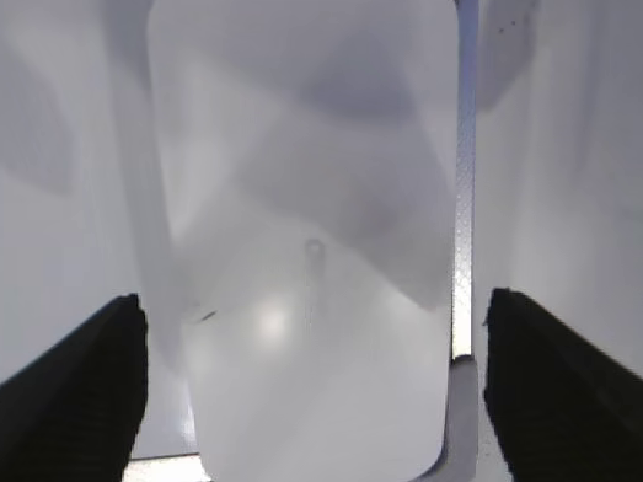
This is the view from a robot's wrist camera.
How far from the camera would you say the surface at <139, 54> is?
15.0 cm

which one is more distant the eraser at <307, 229> or the surface at <585, 55>
The surface at <585, 55>

How far does the surface at <338, 151> lie from the point of view of this shot?
13.1 cm

So how far away from us is the surface at <48, 331> in this picture?
18.0 cm

How far would I have to move to get from the surface at <48, 331> to the eraser at <307, 229> in a straight line?
9.3 cm

The surface at <224, 68> — depth?
12.5 cm

Can you estimate how far the surface at <139, 54> is from the surface at <14, 435>?
10.3 cm

the camera and the surface at <294, 412> more than 30 cm apart? (yes/no)
No

